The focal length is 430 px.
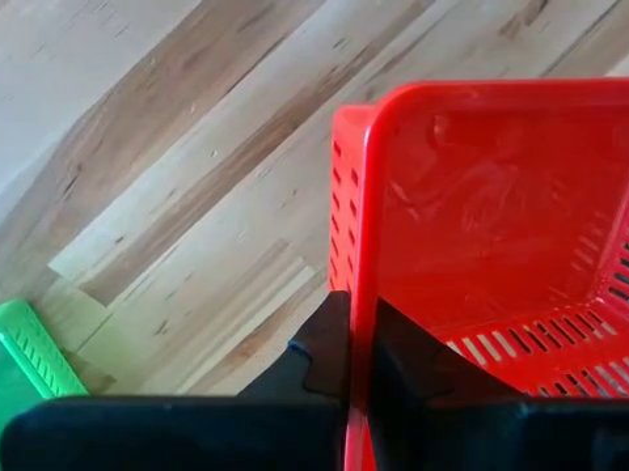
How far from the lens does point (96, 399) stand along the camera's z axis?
0.035 m

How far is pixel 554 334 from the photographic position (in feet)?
0.647

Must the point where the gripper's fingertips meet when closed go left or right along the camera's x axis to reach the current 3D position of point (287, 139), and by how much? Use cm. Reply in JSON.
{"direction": "left", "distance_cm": 2.9}

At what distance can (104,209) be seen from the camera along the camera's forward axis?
0.858ft

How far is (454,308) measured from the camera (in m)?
0.198

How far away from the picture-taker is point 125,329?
0.292 metres

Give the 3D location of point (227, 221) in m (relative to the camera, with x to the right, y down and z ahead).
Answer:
(-0.059, -0.009, 0.286)

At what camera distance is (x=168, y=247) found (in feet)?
0.922

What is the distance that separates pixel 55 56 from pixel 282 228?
0.164m

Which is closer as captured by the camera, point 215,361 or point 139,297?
point 139,297

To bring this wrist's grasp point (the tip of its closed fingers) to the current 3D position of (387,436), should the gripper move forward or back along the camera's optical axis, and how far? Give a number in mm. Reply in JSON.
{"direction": "back", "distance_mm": 33}

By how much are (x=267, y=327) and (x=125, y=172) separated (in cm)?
15.0

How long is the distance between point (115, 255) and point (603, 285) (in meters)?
0.280

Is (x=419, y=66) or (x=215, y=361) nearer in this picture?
(x=419, y=66)

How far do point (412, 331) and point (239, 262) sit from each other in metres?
0.230

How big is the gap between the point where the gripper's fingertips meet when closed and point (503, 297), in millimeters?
123

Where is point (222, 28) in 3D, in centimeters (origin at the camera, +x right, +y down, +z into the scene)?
(-5.3, -12.0, 24.5)

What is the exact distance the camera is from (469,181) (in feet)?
0.581

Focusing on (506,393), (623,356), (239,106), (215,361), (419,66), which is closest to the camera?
(506,393)

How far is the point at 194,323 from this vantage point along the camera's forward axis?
0.306 metres

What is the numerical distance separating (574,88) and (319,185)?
0.722ft

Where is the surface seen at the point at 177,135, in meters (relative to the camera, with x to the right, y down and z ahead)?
(-0.083, -0.061, 0.259)

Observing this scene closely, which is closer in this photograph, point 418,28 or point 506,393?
point 506,393

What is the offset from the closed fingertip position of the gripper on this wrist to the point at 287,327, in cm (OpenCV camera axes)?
(-3.3, 5.2, 22.0)

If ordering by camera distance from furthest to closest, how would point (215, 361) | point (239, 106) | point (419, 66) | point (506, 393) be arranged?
point (215, 361)
point (419, 66)
point (239, 106)
point (506, 393)

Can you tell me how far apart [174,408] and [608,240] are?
22.8cm

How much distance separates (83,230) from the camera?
0.262 metres
